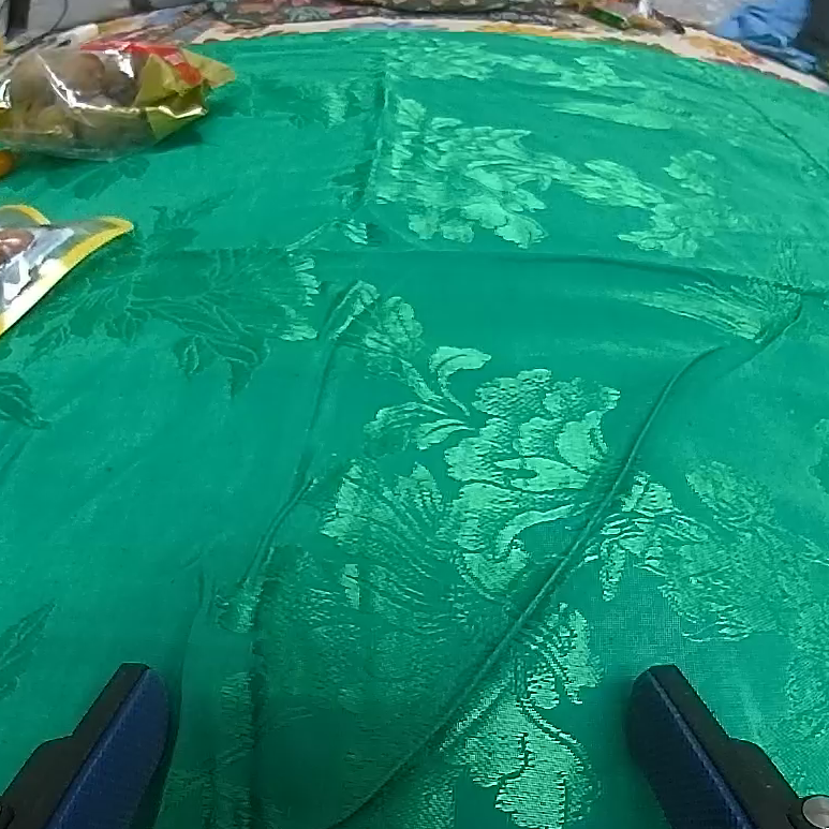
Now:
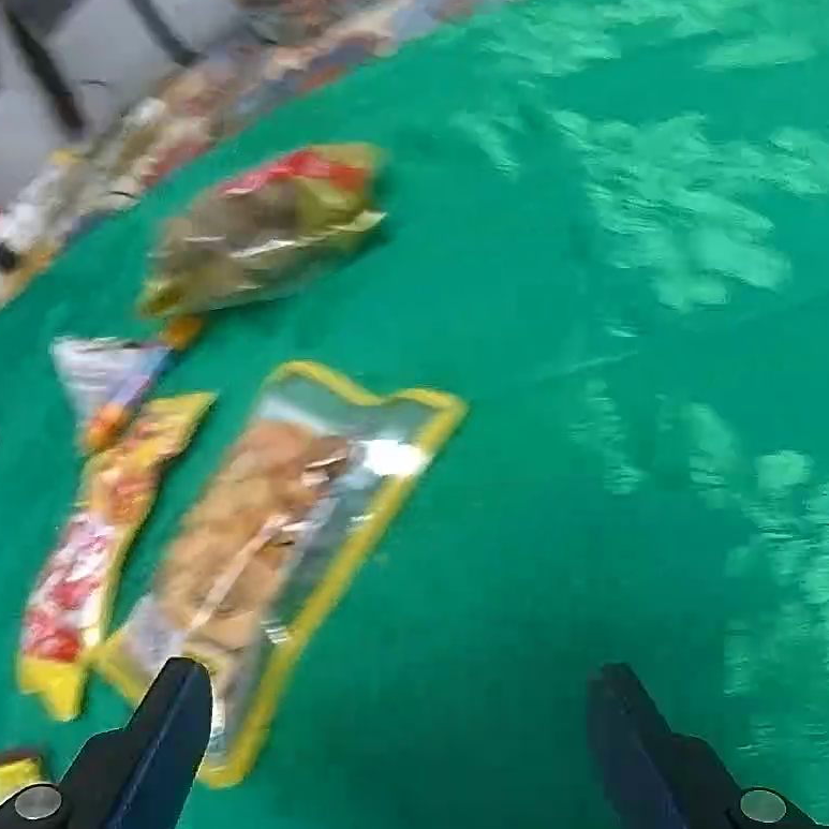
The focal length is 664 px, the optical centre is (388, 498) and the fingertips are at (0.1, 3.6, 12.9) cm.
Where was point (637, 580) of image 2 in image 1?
[272, 409]
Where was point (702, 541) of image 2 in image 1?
[354, 397]
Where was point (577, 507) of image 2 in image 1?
[238, 343]
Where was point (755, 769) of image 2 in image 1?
[334, 621]
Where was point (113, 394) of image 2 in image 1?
out of view
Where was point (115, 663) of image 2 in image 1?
out of view
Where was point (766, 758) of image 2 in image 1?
[350, 613]
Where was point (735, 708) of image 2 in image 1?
[330, 550]
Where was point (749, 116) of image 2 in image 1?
[573, 144]
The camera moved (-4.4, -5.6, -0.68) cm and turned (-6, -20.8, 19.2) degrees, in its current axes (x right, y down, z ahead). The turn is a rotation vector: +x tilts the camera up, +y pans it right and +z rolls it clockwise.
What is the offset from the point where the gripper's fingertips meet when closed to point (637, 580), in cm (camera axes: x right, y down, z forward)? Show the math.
Match in image 1: (272, 409)
Lens distortion: small
Corrected for the turn = (272, 409) rotated by (6, 20.8, -19.2) degrees = (476, 341)
Parallax in y = 341 − 580 = -239 px
Pixels from centre = 341 − 498 = -157 px
Depth = (focal length × move down − pixels from centre × move ahead) ÷ parallax = (664 × (-5.6) − (-157) × (-0.68)) ÷ (-239) = (-3718.4 − 106.76) ÷ (-239) = -3825.16 ÷ (-239) = 16.0 cm
Right of the camera ≈ 6.3 cm
Down from the camera ≈ 2.1 cm
From the fingertips = (right, down, depth) − fingertips = (6.3, 2.1, 16.0) − (0.1, 3.6, 12.9) = (6.2, -1.5, 3.1) cm
Would closing now pinch that exact spot? no
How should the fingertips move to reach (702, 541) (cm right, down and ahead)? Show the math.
Match in image 1: (354, 397)
Lens distortion: significant, but it mostly cancels in the depth
Corrected for the turn = (354, 397) rotated by (6, 20.8, -19.2) degrees = (553, 296)
Parallax in y = 296 − 541 = -245 px
Pixels from centre = 296 − 498 = -202 px
Depth = (focal length × move down − pixels from centre × move ahead) ÷ parallax = (664 × (-5.6) − (-202) × (-0.68)) ÷ (-245) = (-3718.4 − 137.36) ÷ (-245) = -3855.76 ÷ (-245) = 15.7 cm
Right of the camera ≈ 8.0 cm
Down from the camera ≈ 1.1 cm
From the fingertips = (right, down, depth) − fingertips = (8.0, 1.1, 15.7) − (0.1, 3.6, 12.9) = (7.9, -2.5, 2.8) cm
Would closing now pinch that exact spot? no
